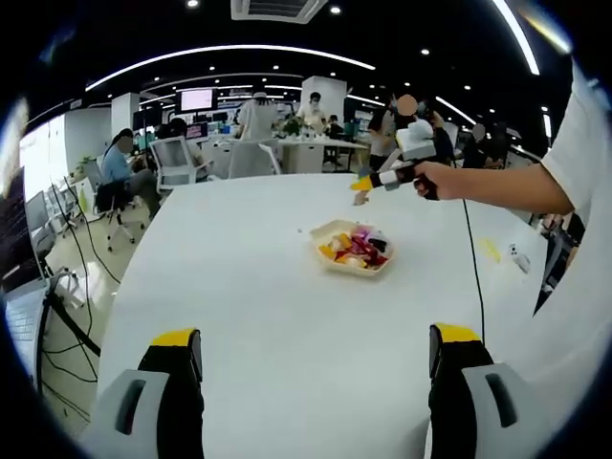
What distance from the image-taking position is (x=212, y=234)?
517mm

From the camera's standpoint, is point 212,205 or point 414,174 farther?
point 212,205

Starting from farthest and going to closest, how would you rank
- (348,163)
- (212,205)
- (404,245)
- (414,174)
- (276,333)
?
(348,163), (212,205), (404,245), (414,174), (276,333)

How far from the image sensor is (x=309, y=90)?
15.490 feet

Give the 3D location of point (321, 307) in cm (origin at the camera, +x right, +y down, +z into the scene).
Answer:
(1.8, 12.9, 34.6)

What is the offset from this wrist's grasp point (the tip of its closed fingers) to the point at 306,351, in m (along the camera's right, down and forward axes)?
(-0.005, 0.123, 0.144)

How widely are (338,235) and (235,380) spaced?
389 millimetres

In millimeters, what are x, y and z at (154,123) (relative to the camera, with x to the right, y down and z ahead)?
(-2634, -1866, 2238)

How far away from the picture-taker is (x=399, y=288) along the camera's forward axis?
0.394m

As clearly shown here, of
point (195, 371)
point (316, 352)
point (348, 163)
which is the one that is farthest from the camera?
point (348, 163)

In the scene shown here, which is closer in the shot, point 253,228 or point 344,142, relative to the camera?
point 253,228

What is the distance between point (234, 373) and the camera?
221mm

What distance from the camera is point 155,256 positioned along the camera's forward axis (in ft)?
1.332

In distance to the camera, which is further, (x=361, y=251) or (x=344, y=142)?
(x=344, y=142)

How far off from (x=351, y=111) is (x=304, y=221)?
3.959 metres

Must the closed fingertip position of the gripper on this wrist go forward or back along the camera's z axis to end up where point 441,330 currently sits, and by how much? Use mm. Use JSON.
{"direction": "back", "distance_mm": 40}

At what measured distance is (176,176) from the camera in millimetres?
1545

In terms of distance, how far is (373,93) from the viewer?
4.670 meters

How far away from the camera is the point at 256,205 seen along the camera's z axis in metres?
0.698

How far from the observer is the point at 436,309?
33.9 centimetres

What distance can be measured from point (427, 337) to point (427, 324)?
0.098 feet

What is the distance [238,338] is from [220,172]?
1.847 meters

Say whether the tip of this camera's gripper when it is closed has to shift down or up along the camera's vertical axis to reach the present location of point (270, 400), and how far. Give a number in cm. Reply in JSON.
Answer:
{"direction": "down", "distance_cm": 16.4}

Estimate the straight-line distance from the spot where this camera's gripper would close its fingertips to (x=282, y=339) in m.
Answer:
0.197

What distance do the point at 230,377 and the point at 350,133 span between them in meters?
4.204

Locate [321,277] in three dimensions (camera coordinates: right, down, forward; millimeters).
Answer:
(21, 88, 412)

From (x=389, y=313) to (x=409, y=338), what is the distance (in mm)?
64
